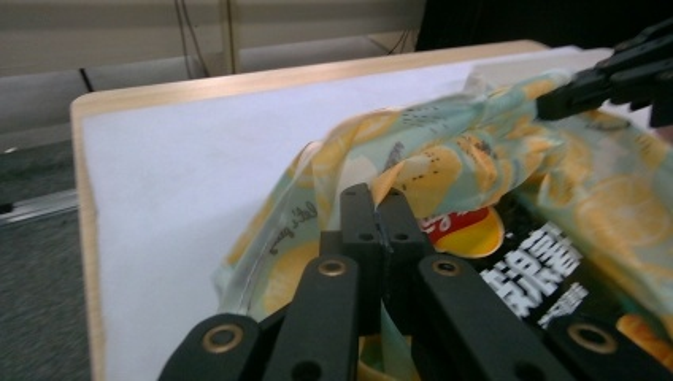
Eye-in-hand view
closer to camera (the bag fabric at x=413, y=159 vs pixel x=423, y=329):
pixel x=423, y=329
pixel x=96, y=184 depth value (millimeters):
250
